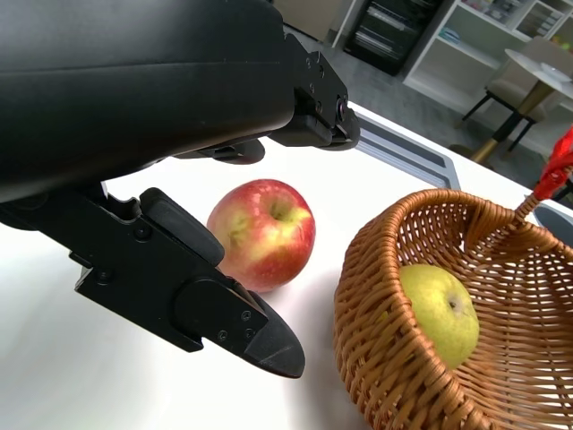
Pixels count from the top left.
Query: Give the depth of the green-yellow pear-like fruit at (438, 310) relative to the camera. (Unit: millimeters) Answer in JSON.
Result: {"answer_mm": 188}
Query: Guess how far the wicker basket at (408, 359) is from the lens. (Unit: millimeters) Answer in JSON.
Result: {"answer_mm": 139}
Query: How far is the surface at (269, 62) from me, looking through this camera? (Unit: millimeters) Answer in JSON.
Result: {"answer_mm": 85}
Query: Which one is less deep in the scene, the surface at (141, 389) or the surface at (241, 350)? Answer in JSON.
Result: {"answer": "surface at (241, 350)"}
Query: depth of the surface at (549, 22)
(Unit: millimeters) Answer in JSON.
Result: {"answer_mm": 2998}
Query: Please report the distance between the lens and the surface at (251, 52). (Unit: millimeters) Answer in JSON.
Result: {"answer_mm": 80}
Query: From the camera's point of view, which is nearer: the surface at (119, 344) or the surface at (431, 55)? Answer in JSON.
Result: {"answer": "surface at (119, 344)"}
